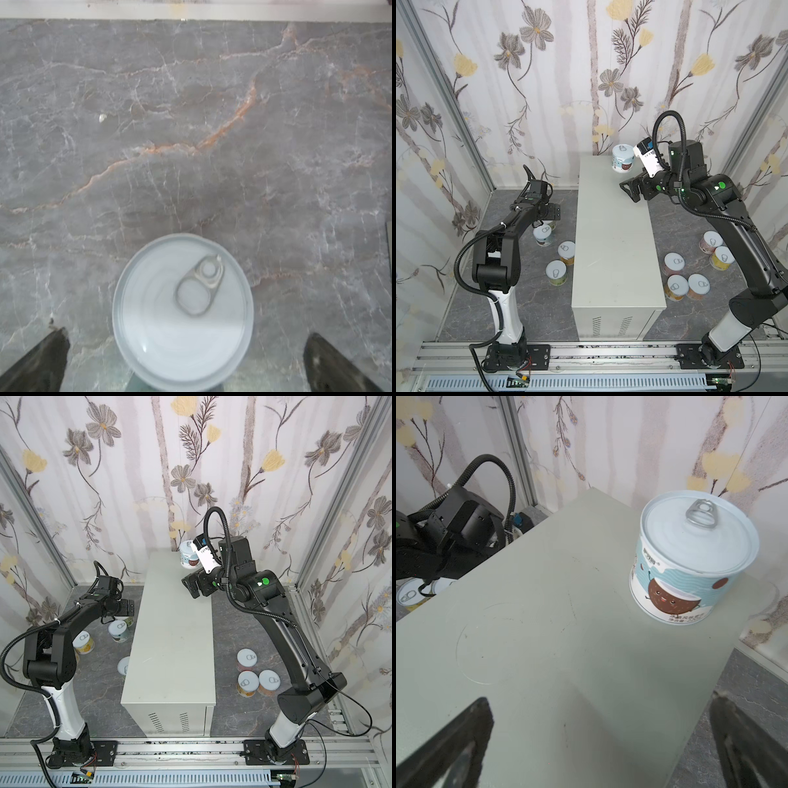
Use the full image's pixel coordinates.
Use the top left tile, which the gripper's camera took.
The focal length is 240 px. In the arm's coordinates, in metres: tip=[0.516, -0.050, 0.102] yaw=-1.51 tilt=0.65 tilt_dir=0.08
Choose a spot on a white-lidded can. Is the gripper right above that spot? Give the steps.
White-lidded can: at (182, 313)
Spot straight below the gripper: (183, 320)
Offset right in the picture ≈ 0.000 m
Offset up in the picture ≈ 0.003 m
Picture right, in the arm's axes = (cos(yaw), sin(yaw)) = (cos(-1.51), sin(-1.51)) = (0.061, -0.998)
Picture up, in the arm's axes = (-sin(yaw), cos(yaw)) = (0.998, 0.061)
Move = offset right * picture right + offset up * picture up = 0.000 * (0.061, -0.998) + 0.003 * (0.998, 0.061) = (0.003, 0.000) m
Target = tip + move = (0.516, -0.050) + (0.003, 0.000) = (0.519, -0.050) m
Distance to move = sqrt(0.003^2 + 0.000^2) = 0.003 m
Lined up (within 0.02 m)? 0.003 < 0.02, so yes
